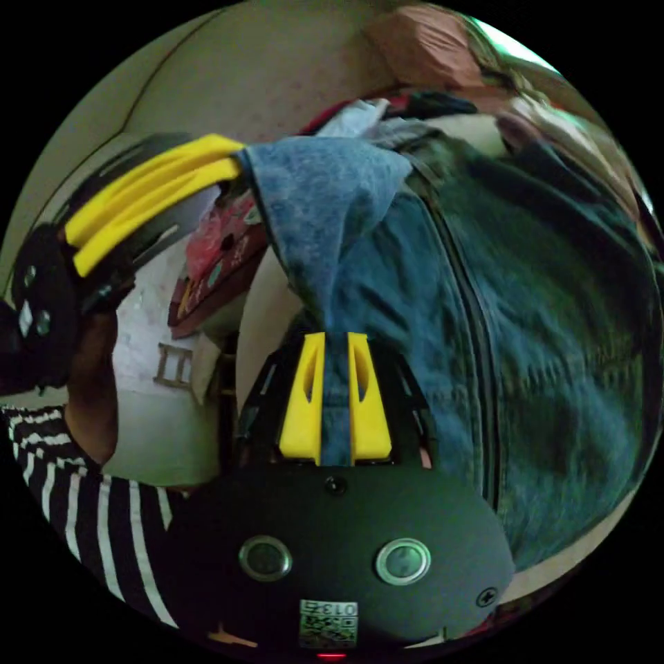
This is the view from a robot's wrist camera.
Find the distance between the surface at [165, 299] and the surface at [396, 234].
(1) 1.38m (2) 2.06m (3) 3.07m (4) 4.57m
2
The surface at [372, 256] — depth?
(1) 0.15m (2) 0.04m (3) 0.27m (4) 0.08m
3
Of the surface at [213, 427] and the surface at [222, 314], which lies nearer to the camera?
(1) the surface at [213, 427] (2) the surface at [222, 314]
2
The surface at [396, 234] is how far from the camera?
(1) 0.39m (2) 0.87m (3) 0.26m (4) 0.58m
3
How far off is the surface at [199, 283] from whoever took this picture?
(1) 0.57m (2) 1.20m (3) 0.27m
2
Please tell me whether the surface at [165, 299] or the surface at [225, 438] is farther from the camera.
(1) the surface at [165, 299] (2) the surface at [225, 438]
2
How distant is the surface at [225, 438] from the surface at [372, 256]?
(1) 0.58m (2) 2.25m (3) 1.14m (4) 0.30m
2
